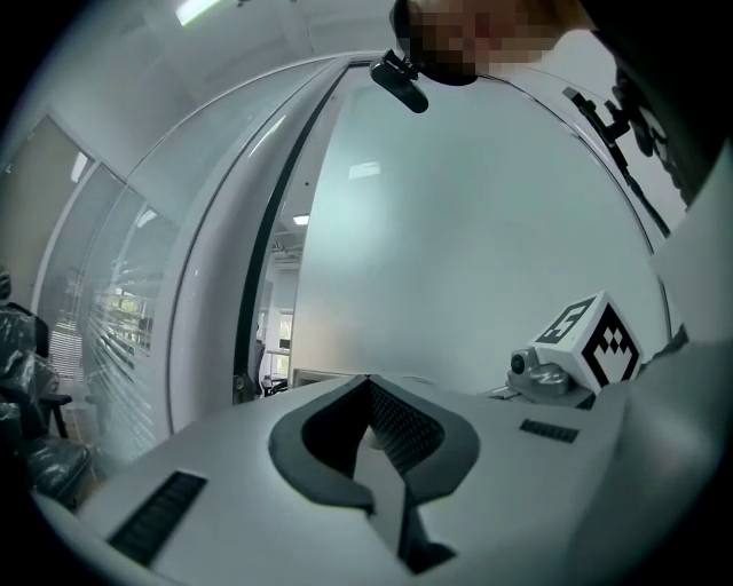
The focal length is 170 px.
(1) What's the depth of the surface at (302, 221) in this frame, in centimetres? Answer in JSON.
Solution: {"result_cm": 261.2}
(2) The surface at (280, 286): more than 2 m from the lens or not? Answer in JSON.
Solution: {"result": true}
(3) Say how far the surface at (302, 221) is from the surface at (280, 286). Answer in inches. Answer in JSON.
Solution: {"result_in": 93.3}
